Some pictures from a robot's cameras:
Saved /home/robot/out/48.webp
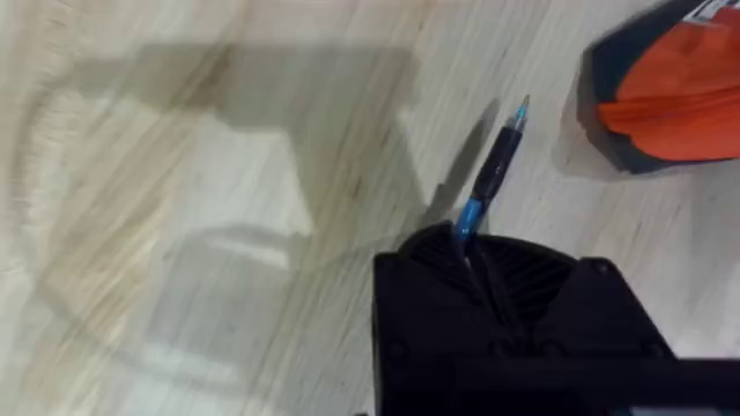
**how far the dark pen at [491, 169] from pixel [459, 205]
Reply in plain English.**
approx 49 mm

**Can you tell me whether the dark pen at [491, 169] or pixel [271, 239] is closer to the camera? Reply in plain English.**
Closer: the dark pen at [491, 169]

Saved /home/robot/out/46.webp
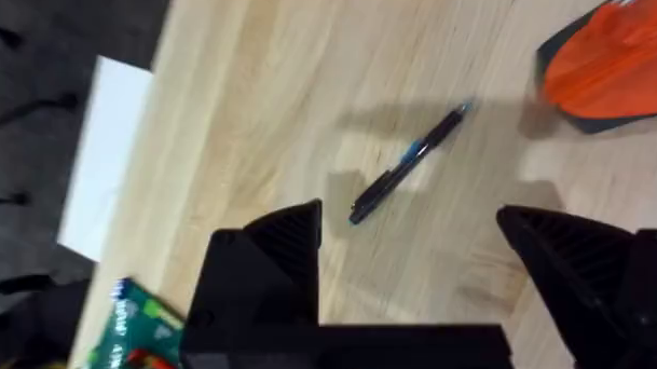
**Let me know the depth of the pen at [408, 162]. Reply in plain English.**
334 mm from the camera.

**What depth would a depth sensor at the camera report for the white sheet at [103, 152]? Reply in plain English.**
Roughly 770 mm from the viewpoint.

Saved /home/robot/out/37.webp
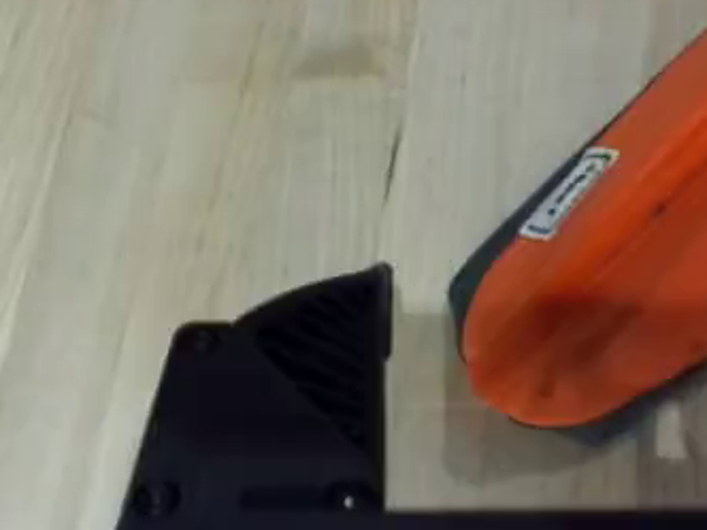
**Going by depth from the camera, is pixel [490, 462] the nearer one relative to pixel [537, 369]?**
No

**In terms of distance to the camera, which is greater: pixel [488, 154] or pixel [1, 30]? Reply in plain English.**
It would be pixel [1, 30].

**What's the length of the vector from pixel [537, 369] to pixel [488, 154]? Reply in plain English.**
Estimated: 103 mm.

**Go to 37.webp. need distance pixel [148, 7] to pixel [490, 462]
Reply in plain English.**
Best guess: 233 mm.

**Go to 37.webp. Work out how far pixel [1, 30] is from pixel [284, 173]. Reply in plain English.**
About 146 mm apart.

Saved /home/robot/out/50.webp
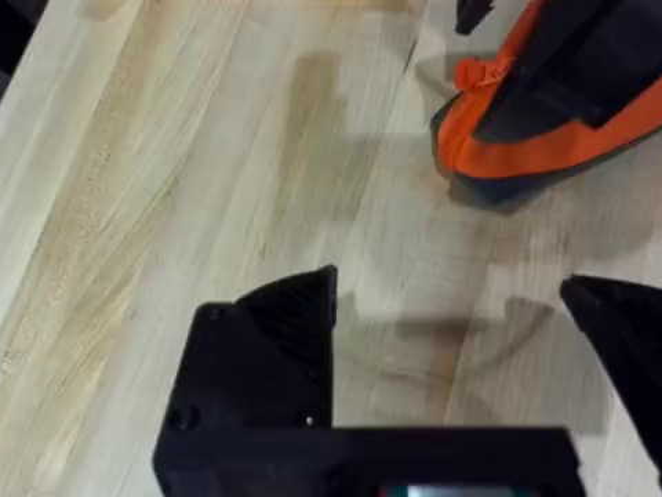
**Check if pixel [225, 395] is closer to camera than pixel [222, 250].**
Yes

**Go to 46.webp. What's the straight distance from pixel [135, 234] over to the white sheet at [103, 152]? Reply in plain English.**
I'd say 431 mm.

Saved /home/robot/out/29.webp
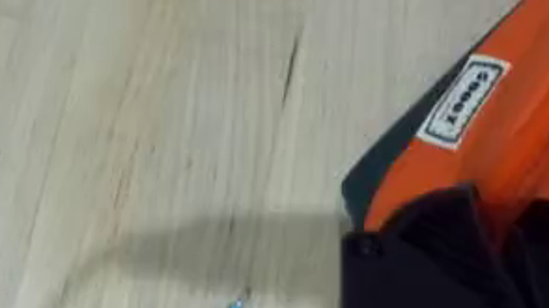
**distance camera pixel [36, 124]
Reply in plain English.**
Approximately 297 mm.

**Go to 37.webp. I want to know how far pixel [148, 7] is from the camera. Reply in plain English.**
Close to 333 mm.

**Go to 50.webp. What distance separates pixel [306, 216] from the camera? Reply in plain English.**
Depth: 351 mm.

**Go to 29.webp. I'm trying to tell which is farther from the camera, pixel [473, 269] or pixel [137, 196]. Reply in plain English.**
Pixel [137, 196] lies farther out.

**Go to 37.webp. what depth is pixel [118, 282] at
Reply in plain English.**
The camera is 308 mm from pixel [118, 282].

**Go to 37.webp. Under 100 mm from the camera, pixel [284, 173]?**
No

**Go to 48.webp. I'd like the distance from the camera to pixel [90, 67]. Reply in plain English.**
I'd say 194 mm.

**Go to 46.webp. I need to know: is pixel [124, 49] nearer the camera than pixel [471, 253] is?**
No

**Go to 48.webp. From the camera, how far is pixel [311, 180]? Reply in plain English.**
Approximately 220 mm.

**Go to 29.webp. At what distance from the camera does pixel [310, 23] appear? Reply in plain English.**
295 mm.

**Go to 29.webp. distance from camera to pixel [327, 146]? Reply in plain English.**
That's 281 mm.

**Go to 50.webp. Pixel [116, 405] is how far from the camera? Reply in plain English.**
Looks like 342 mm.

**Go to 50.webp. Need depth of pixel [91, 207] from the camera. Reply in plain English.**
Pixel [91, 207] sits about 383 mm away.

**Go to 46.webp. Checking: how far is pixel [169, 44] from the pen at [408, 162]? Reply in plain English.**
They're about 277 mm apart.

